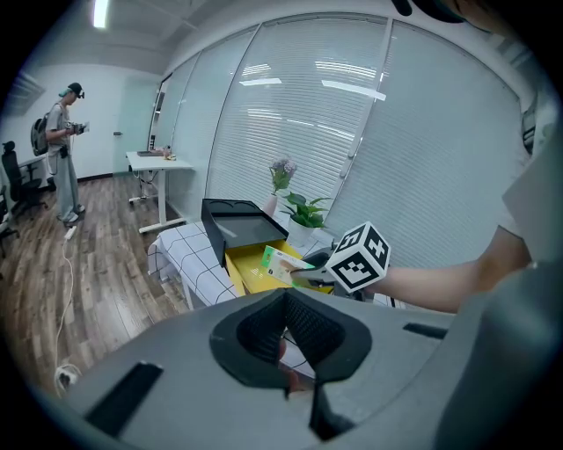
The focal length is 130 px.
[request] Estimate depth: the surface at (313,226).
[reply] 46.4 centimetres
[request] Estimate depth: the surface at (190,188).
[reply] 131.1 centimetres
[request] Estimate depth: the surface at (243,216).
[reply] 44.1 centimetres
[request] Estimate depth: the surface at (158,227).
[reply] 122.1 centimetres
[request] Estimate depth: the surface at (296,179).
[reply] 75.6 centimetres
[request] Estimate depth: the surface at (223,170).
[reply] 101.3 centimetres
